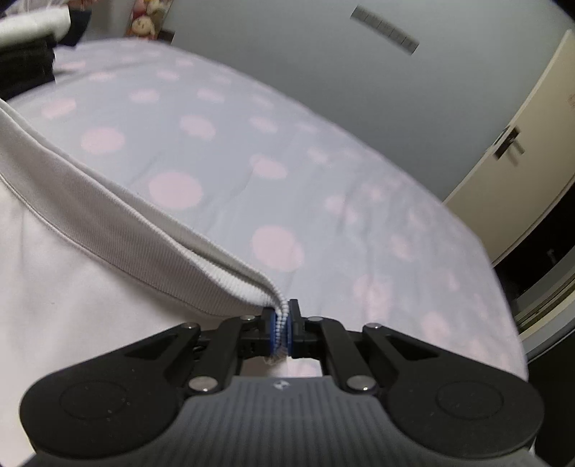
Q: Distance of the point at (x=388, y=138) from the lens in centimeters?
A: 143.0 centimetres
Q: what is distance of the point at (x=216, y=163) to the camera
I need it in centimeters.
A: 37.5 centimetres
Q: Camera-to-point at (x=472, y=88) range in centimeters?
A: 107.3 centimetres
